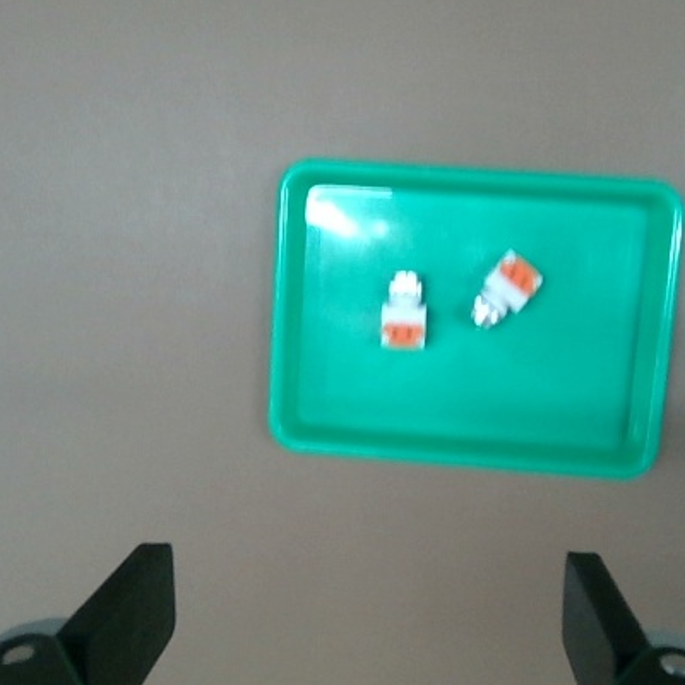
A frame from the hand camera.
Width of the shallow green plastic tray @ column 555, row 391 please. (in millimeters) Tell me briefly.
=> The estimated width of the shallow green plastic tray @ column 555, row 391 is 336 millimeters.
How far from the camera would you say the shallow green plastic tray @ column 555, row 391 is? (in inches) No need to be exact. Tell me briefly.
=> The shallow green plastic tray @ column 555, row 391 sits 23 inches from the camera.
